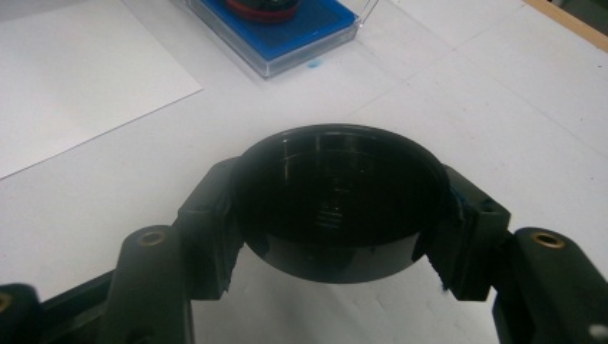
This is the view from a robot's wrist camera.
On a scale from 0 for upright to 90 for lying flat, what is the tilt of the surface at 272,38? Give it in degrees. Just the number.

88

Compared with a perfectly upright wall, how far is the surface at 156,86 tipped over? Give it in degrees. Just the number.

89

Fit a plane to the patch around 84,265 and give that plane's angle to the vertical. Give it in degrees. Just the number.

90

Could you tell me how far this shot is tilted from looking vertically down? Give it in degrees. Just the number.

33

